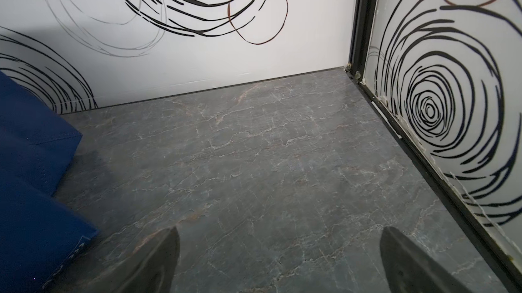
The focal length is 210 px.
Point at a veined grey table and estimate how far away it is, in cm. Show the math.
Pixel: (278, 158)
Edges: (59, 187), (430, 187)
Apparent size = 430 − 59 = 371 px
Real size ≈ 50.2 cm
Distance = focal length × real size ÷ apparent size = 210 × 50.2 ÷ 371 = 28.4 cm
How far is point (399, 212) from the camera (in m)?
0.230
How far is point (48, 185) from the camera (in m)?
0.286
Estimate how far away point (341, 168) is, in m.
0.280
